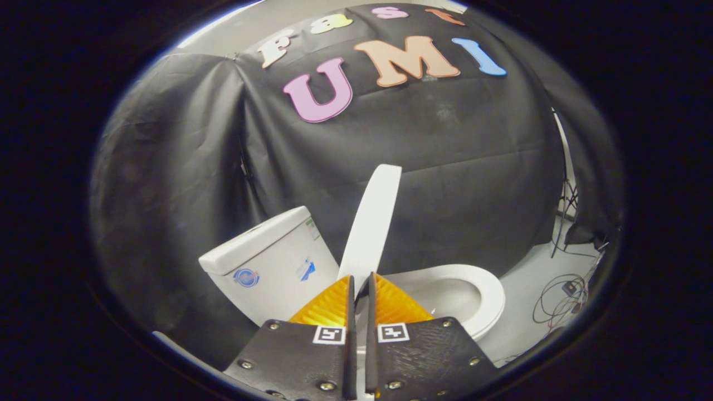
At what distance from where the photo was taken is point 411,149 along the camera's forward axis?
2.043ft

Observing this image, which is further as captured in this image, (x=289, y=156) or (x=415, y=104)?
(x=289, y=156)

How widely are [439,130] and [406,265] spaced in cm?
65.5

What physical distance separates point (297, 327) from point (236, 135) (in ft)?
3.054

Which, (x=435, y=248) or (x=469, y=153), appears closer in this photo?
(x=469, y=153)

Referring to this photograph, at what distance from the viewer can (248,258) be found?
0.276m

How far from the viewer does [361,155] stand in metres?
0.681

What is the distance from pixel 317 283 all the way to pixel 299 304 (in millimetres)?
96

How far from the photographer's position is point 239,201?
0.644 m

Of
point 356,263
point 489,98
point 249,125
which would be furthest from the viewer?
point 249,125

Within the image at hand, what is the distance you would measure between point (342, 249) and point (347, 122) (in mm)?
639

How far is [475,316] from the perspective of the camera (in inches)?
10.50

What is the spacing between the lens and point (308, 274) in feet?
1.359

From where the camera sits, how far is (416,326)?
0.067 meters

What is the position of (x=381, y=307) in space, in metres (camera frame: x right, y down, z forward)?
(0.012, 0.069, 0.094)

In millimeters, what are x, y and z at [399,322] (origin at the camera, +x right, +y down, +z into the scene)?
(20, 70, 78)

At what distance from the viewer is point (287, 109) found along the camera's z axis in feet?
2.284
